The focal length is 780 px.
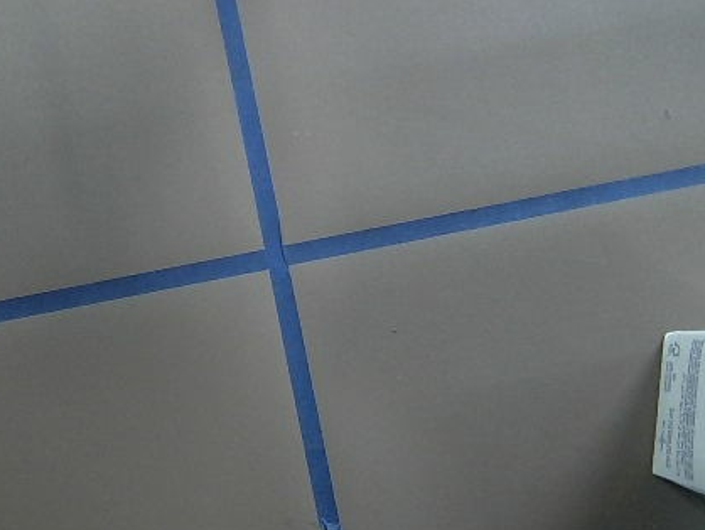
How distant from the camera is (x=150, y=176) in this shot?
0.374 meters

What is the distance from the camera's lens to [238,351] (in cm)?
37.2

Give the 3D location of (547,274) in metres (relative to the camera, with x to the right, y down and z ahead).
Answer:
(0.095, 0.005, 0.391)

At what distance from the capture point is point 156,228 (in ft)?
1.221

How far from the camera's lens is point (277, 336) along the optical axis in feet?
1.229

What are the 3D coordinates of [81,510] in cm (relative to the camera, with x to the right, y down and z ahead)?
(-12.7, 11.5, 35.8)

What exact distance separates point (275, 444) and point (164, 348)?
70 millimetres

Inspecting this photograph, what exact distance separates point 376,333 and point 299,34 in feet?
0.493

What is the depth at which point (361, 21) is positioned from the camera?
0.391m

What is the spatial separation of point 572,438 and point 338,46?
223mm

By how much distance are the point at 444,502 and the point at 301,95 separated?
0.209 meters

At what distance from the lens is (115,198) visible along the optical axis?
37.1cm

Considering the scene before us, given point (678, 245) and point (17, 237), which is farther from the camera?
point (678, 245)

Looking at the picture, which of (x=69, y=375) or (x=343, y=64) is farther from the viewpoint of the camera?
(x=343, y=64)

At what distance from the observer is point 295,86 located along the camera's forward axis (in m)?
0.385

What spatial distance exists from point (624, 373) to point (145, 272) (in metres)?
0.238

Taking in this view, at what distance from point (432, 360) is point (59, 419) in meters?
0.180

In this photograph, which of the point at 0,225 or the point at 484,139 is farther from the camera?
the point at 484,139

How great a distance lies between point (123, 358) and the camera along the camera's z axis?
14.39 inches

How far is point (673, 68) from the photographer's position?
40.7 cm

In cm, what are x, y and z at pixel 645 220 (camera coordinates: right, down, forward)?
(14.4, -2.2, 39.9)
